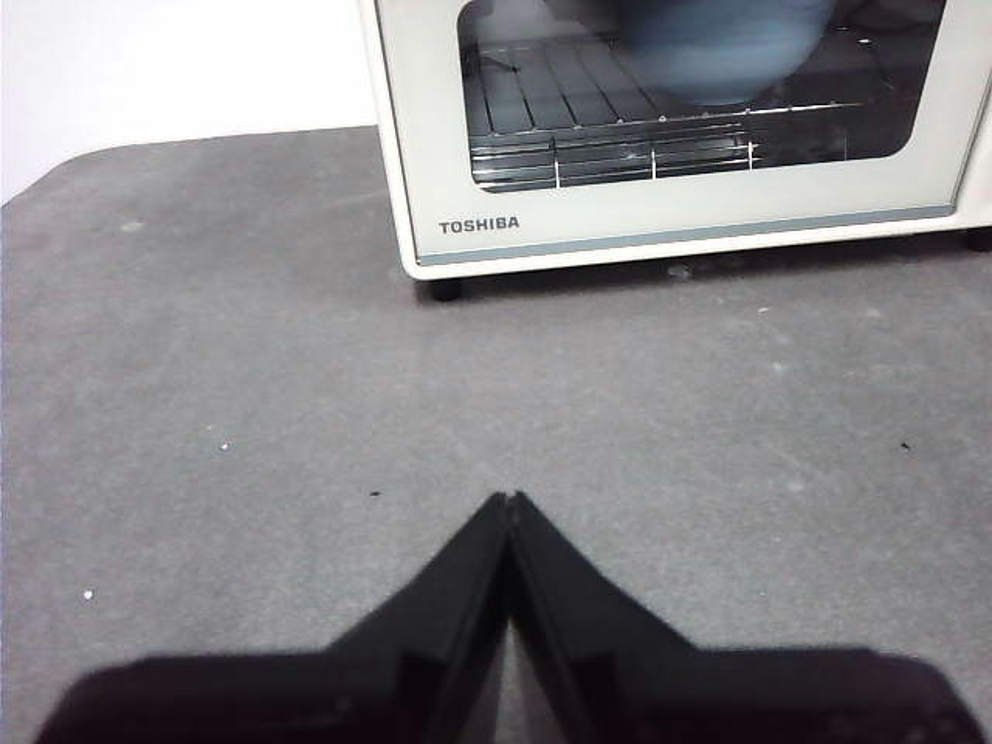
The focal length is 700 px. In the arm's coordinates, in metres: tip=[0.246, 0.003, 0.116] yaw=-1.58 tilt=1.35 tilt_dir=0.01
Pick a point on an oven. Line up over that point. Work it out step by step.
Oven: pixel (682, 126)
Spot straight below the gripper: below the picture
Error right in the picture: about 0.086 m
Error up in the picture: about 0.271 m
Picture right, in the arm's axes = (cos(yaw), sin(yaw)) = (cos(-1.58), sin(-1.58)) = (-0.009, -1.000)
Picture up, in the arm's axes = (-sin(yaw), cos(yaw)) = (1.000, -0.009)
Move = error right * picture right + error up * picture up = 0.086 * (-0.009, -1.000) + 0.271 * (1.000, -0.009) = (0.270, -0.088) m
New position = tip + move = (0.246, 0.003) + (0.270, -0.088) = (0.516, -0.085) m
Distance to move = sqrt(0.270^2 + (-0.088)^2) = 0.284 m
Lined up before the move (within 0.02 m)? 0.284 >= 0.02, so no
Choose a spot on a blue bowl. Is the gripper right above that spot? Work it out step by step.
Blue bowl: pixel (719, 45)
Spot straight below the gripper: below the picture
Error right in the picture: about 0.100 m
Error up in the picture: about 0.270 m
Picture right, in the arm's axes = (cos(yaw), sin(yaw)) = (cos(-1.58), sin(-1.58)) = (-0.009, -1.000)
Picture up, in the arm's axes = (-sin(yaw), cos(yaw)) = (1.000, -0.009)
Move = error right * picture right + error up * picture up = 0.100 * (-0.009, -1.000) + 0.270 * (1.000, -0.009) = (0.269, -0.102) m
New position = tip + move = (0.246, 0.003) + (0.269, -0.102) = (0.515, -0.099) m
Distance to move = sqrt(0.269^2 + (-0.102)^2) = 0.288 m
Lined up (within 0.02 m)? 0.288 >= 0.02, so no
